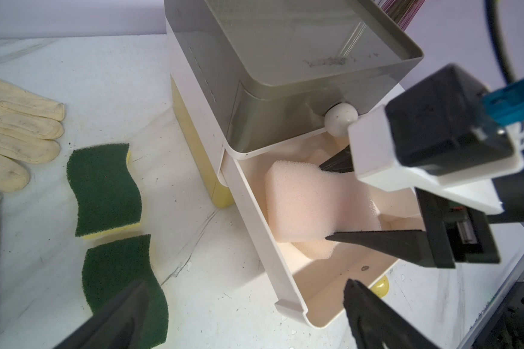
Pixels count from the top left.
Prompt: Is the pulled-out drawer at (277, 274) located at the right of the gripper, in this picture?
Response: yep

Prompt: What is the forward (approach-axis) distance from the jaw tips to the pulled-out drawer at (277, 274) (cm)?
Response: 6.5 cm

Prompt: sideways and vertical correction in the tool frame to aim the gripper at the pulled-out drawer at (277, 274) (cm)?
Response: right: 2.6 cm / down: 6.9 cm

